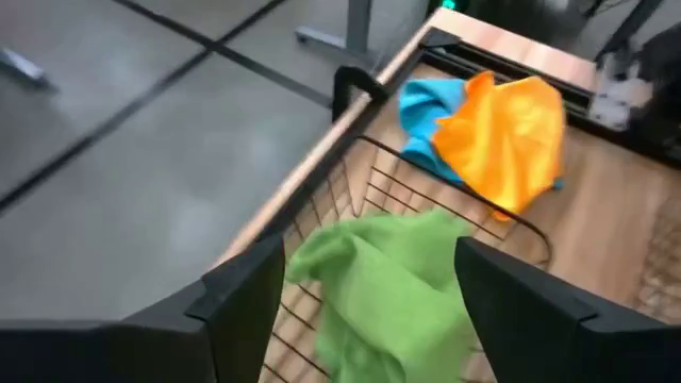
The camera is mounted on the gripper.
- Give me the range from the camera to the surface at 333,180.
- Close to 47.2 cm.
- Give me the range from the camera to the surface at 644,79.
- Close to 55.3 cm.
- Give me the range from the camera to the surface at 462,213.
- Close to 45.5 cm.
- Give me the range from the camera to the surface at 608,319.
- Close to 6.0 cm.
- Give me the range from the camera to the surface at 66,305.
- Close to 120.7 cm.
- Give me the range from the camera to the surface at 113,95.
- Close to 173.4 cm.
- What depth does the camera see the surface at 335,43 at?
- Around 192.2 cm.
